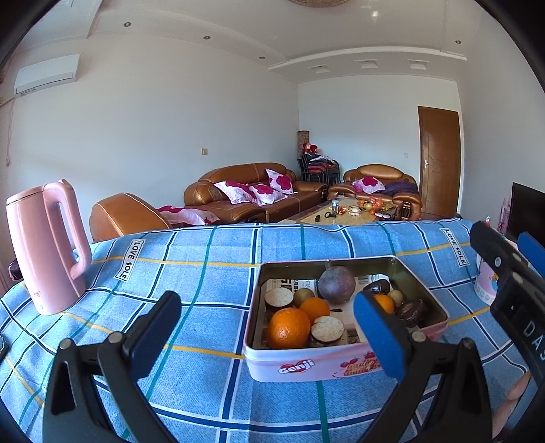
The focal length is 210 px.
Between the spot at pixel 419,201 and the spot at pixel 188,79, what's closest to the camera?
The spot at pixel 188,79

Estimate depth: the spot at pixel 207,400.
13 cm

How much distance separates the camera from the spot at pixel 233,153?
295 cm

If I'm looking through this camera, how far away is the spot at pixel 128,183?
186 cm

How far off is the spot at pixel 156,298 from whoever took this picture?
27 cm

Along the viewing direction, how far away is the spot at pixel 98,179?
157 cm

